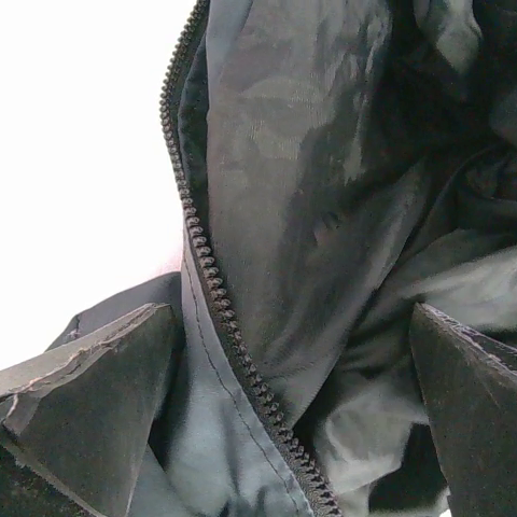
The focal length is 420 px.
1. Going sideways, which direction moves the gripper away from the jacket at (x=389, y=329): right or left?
left
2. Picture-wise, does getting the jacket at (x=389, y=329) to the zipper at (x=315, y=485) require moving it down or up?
down
